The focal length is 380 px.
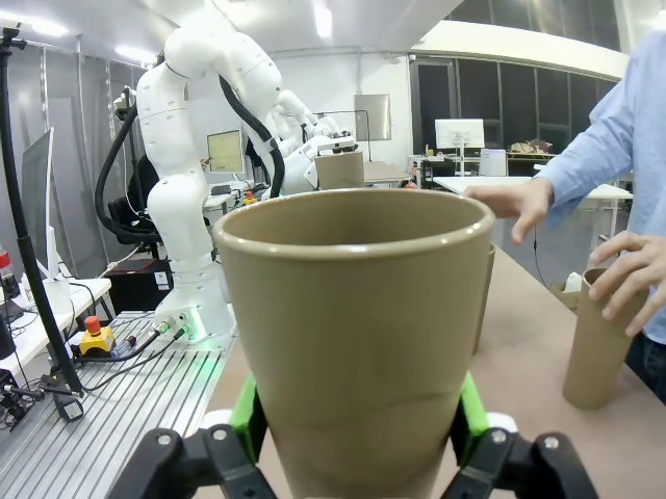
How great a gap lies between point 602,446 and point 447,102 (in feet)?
20.127

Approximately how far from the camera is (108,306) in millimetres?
2226

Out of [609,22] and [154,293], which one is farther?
[609,22]

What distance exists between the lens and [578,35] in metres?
4.688

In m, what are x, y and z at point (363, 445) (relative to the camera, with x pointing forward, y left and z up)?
(0.085, -0.007, -0.045)

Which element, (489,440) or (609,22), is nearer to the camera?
(489,440)

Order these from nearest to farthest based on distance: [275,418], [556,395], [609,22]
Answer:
1. [275,418]
2. [556,395]
3. [609,22]

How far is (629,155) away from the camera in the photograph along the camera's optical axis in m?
0.458

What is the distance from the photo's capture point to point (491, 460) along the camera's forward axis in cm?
8.0

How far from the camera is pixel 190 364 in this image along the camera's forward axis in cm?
77.6

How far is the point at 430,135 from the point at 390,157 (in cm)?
76.0

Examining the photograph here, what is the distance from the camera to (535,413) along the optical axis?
0.381m

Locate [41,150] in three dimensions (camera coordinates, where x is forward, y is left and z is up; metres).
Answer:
(0.763, 0.797, 0.307)

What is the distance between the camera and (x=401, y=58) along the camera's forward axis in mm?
5281

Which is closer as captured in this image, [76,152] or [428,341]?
[428,341]

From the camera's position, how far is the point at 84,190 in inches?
134.99

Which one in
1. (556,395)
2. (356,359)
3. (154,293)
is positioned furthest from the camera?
(154,293)

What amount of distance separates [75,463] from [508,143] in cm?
665.9

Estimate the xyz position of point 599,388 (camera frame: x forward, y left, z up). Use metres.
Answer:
(0.346, -0.316, -0.149)

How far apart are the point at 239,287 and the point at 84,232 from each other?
4321mm

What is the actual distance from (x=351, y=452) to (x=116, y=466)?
2.034 feet

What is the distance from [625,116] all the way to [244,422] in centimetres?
66.8

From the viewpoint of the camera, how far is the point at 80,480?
1.454ft
